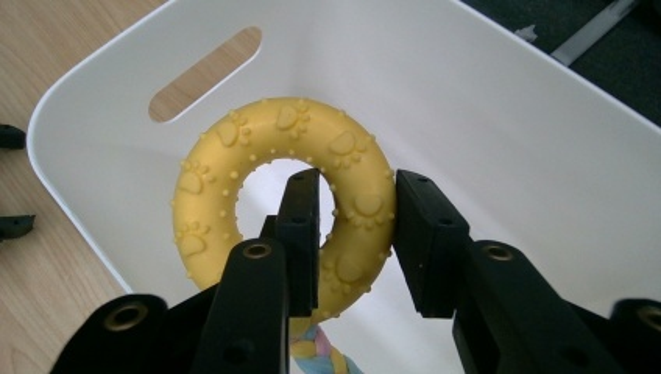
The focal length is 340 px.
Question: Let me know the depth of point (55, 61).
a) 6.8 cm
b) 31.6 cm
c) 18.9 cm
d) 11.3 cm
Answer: b) 31.6 cm

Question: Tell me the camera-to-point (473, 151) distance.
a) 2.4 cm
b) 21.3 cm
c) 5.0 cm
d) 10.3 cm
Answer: b) 21.3 cm

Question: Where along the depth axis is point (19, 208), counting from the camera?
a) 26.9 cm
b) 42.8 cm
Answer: a) 26.9 cm

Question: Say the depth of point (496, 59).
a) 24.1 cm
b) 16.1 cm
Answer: b) 16.1 cm

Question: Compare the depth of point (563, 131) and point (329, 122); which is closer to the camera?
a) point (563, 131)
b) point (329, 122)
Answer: b) point (329, 122)

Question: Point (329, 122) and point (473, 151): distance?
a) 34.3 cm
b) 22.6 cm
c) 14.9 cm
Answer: c) 14.9 cm

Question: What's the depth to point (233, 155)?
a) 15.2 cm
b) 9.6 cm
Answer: b) 9.6 cm

